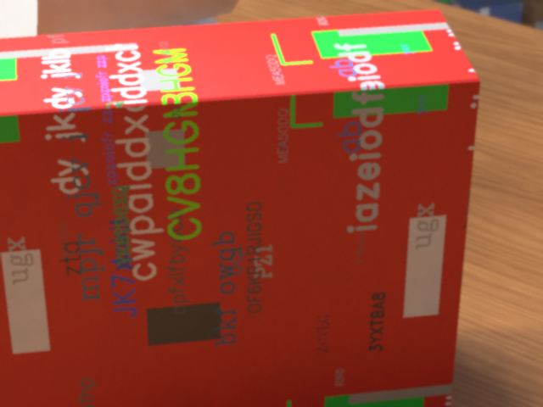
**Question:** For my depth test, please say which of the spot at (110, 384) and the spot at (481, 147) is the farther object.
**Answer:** The more distant is the spot at (481, 147).

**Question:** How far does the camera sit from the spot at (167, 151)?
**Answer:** Maybe 19.8 in.

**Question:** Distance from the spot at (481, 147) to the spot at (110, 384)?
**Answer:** My estimate is 11.4 in.

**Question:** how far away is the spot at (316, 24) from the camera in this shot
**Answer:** About 21.4 in from the camera.

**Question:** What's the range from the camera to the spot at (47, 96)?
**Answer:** Around 19.5 in.

